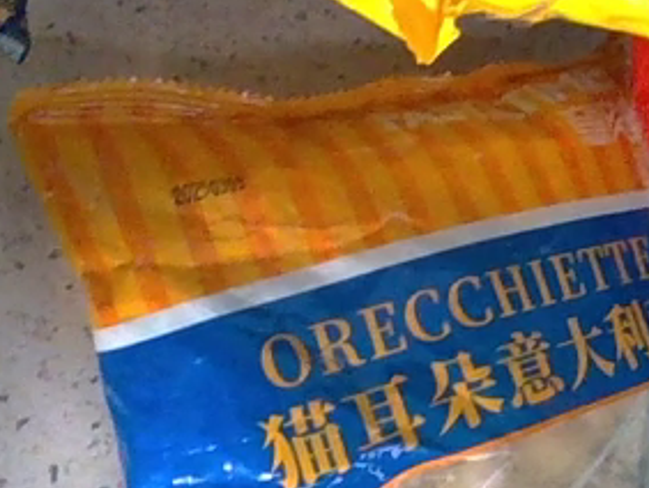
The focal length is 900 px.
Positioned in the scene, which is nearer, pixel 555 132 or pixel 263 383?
pixel 263 383

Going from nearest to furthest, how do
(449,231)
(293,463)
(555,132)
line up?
(293,463) → (449,231) → (555,132)

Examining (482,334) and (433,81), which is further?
(433,81)

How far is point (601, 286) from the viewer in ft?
0.730

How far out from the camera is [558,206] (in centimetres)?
22.4

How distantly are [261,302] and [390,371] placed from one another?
0.032m

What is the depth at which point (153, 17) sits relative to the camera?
25.0 cm

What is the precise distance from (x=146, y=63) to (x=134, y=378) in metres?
0.095

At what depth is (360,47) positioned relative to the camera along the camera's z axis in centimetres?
27.7

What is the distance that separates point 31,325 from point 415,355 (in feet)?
0.310

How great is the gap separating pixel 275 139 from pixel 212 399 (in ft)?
0.206

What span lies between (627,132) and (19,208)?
163 mm

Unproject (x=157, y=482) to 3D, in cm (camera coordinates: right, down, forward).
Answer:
(-3.7, 5.3, 19.8)

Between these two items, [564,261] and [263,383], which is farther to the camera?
[564,261]

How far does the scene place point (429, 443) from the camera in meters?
0.190

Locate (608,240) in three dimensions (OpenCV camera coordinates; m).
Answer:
(0.072, -0.001, 0.229)

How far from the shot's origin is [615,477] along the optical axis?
0.227m

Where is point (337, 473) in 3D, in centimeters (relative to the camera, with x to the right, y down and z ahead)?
(0.3, 4.8, 18.6)

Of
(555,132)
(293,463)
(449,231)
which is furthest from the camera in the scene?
(555,132)

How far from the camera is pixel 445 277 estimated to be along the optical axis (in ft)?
0.665

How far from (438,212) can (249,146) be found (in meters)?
0.046

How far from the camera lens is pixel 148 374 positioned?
190 mm

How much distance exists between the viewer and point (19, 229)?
22.2 centimetres
